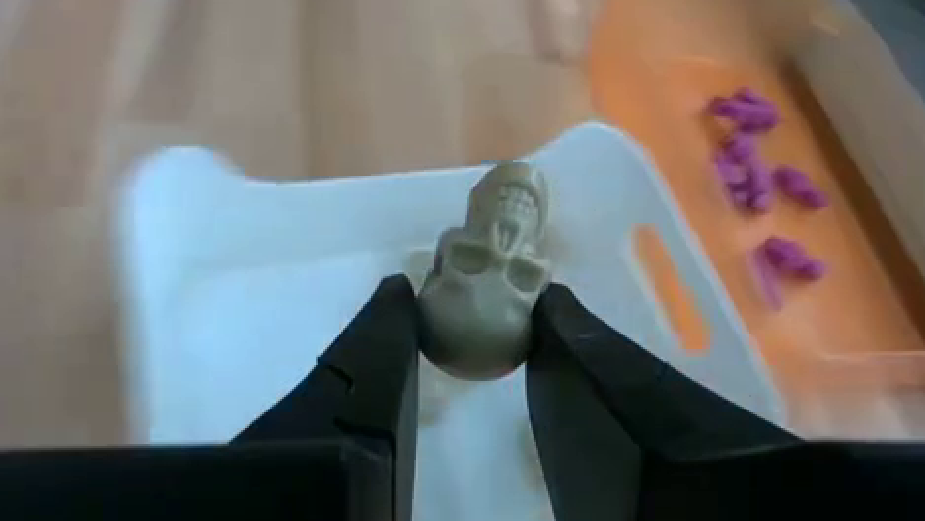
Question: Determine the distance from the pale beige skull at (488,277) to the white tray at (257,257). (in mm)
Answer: 184 mm.

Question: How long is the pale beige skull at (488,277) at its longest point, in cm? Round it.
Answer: 3 cm.

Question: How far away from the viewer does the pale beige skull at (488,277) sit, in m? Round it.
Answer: 0.09 m.

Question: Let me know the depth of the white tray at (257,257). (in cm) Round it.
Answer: 26 cm.

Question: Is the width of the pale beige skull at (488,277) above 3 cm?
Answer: No.

